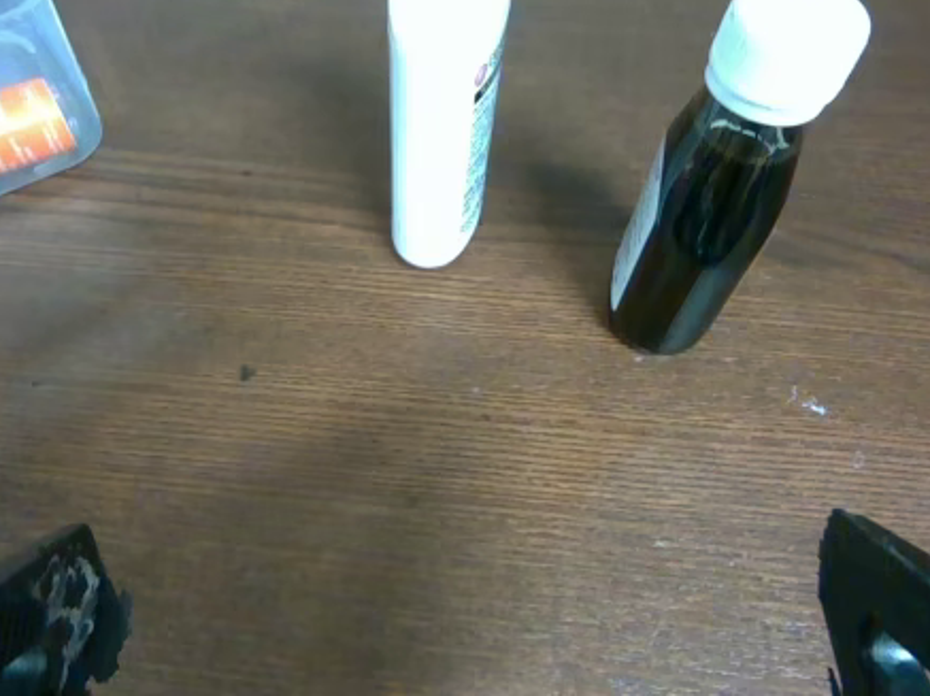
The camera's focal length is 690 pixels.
> Should you shift left or right to be lined up with the white cap located at (792, 35)? Format: JSON
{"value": "right"}
> How far left/right must the TCP travel to sit in line with the white bottle located at (447, 154) in centimetres? Format: JSON Positive means left.
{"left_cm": -0.3}
> Forward distance along the gripper's pointing direction, fingertips to the white cap located at (792, 35) in centimetres? Format: JSON
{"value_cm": 8.9}
